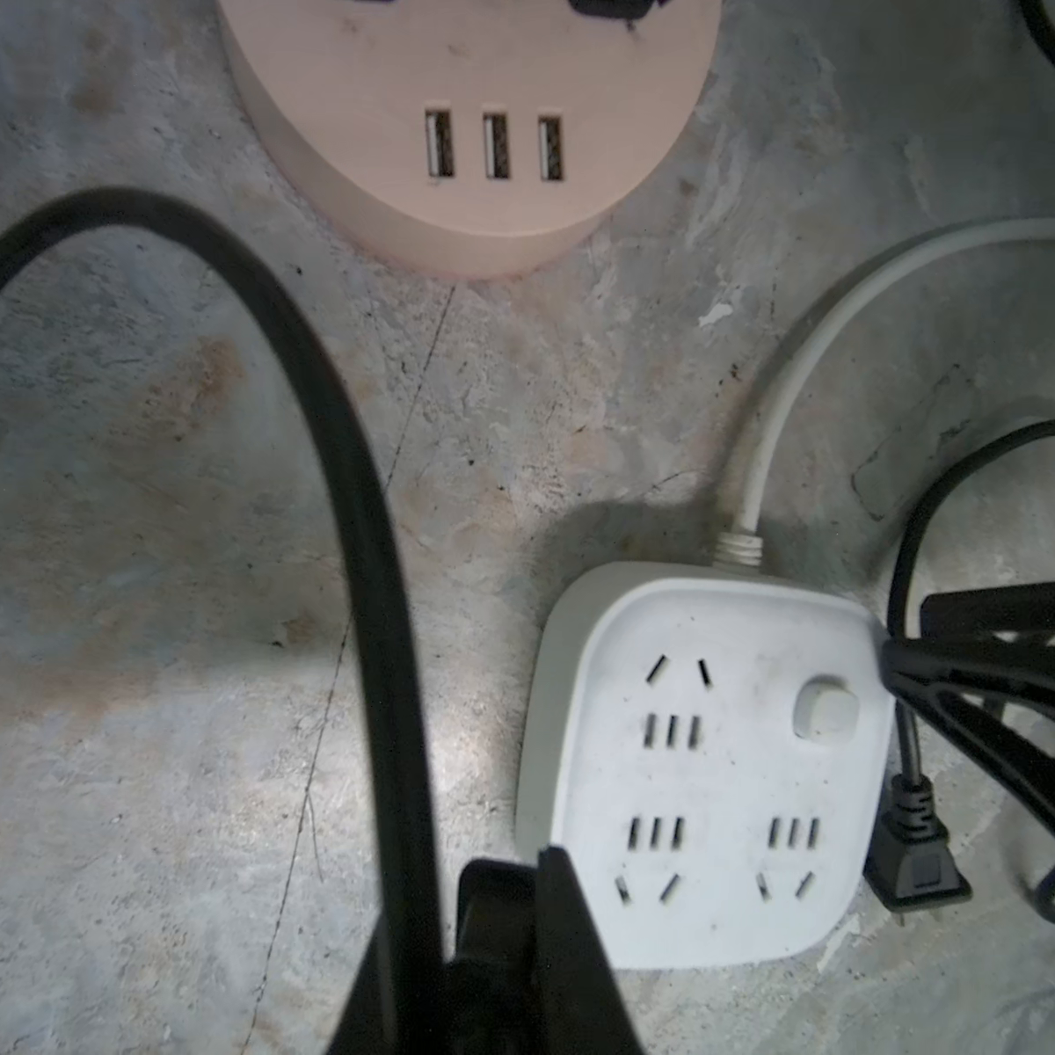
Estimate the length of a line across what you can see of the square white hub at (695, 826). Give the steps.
Actual size ≈ 9.9 cm
Opposite edges: (677, 968), (729, 572)
Apparent size = √((729 - 677)² + (968 - 572)²) = 399 px
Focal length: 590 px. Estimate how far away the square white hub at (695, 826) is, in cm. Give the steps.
Distance from the camera = focal length × actual size / apparent size = 590 × 9.9 / 399 = 14.6 cm
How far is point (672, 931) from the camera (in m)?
0.15
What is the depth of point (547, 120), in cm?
12.7
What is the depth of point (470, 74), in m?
0.12
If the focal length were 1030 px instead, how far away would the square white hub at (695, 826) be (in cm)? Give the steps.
Distance from the camera = focal length × actual size / apparent size = 1030 × 9.9 / 399 = 25.6 cm
